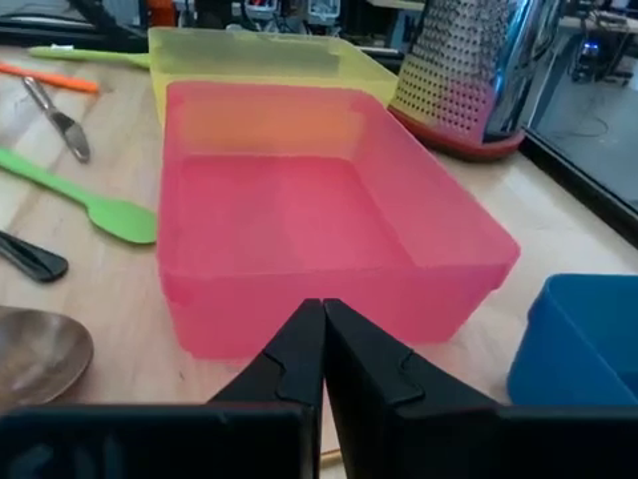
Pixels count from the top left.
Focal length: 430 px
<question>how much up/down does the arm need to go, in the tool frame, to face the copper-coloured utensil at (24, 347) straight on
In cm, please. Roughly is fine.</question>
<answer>Down by 7 cm.</answer>
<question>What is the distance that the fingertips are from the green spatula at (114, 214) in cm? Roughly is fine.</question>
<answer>26 cm.</answer>
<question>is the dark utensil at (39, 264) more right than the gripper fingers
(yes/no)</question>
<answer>No.</answer>
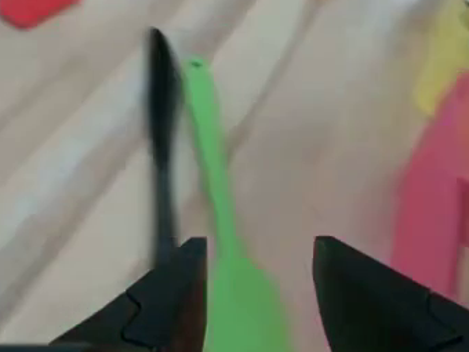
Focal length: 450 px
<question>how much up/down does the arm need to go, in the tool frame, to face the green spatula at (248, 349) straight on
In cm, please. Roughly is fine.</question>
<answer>Down by 8 cm.</answer>
